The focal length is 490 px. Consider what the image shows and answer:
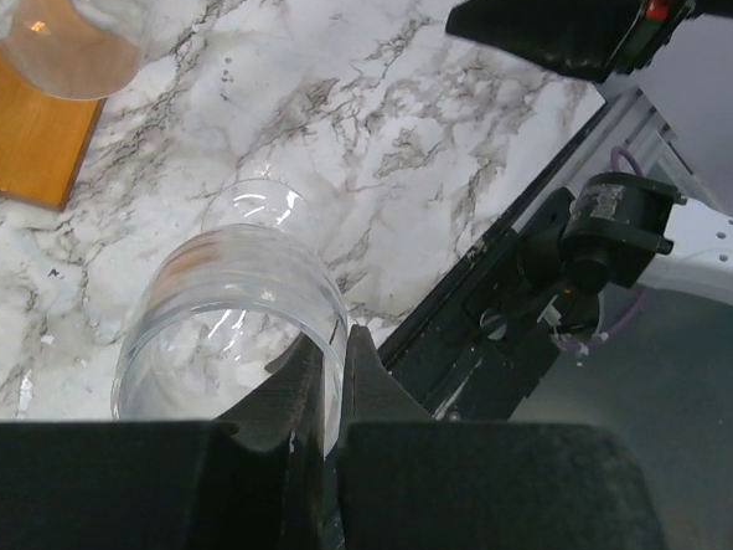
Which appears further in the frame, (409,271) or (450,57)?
(450,57)

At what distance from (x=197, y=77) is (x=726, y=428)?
27.34 inches

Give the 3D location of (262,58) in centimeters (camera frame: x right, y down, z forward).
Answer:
(-9.3, -19.3, 43.3)

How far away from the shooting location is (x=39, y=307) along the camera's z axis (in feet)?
1.090

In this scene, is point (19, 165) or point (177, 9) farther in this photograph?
point (177, 9)

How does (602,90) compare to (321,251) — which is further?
(602,90)

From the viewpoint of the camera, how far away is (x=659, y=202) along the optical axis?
0.383m

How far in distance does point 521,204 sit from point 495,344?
0.157 m

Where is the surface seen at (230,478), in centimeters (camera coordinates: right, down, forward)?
(-1.2, 1.7, 4.1)

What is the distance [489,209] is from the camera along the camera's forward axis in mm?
504

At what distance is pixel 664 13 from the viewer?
0.194 meters

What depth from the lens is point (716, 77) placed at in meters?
0.558

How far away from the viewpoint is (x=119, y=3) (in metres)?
0.180

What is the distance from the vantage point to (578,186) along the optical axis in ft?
1.838

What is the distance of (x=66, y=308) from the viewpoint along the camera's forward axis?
0.338 m

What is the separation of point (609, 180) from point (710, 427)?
14.59 inches

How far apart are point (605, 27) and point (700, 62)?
17.57 inches

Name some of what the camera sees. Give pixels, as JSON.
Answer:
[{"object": "clear wine glass", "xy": [228, 325]}]
